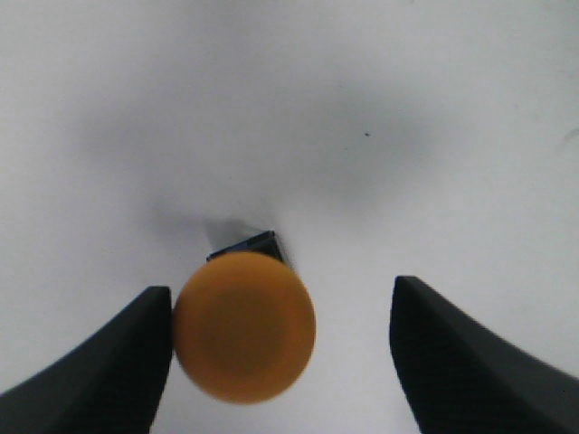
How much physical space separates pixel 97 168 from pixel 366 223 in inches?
4.96

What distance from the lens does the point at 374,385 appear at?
7.97 inches

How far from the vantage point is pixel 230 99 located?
20.6cm

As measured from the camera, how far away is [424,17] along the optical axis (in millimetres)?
209

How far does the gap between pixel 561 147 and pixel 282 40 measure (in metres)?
0.137

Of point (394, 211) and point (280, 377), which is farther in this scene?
point (394, 211)

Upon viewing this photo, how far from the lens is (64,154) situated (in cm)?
20.3

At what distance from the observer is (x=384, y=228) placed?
205mm

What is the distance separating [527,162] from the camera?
0.670 feet

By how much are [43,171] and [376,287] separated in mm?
160

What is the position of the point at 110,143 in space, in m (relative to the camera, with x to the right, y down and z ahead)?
(-0.082, -0.025, 0.204)

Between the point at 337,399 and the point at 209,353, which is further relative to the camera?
the point at 337,399

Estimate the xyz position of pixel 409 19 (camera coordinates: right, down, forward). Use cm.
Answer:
(5.6, -8.3, 20.9)

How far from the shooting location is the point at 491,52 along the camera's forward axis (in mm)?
208

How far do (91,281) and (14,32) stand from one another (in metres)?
0.120

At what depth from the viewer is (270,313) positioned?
0.119 m
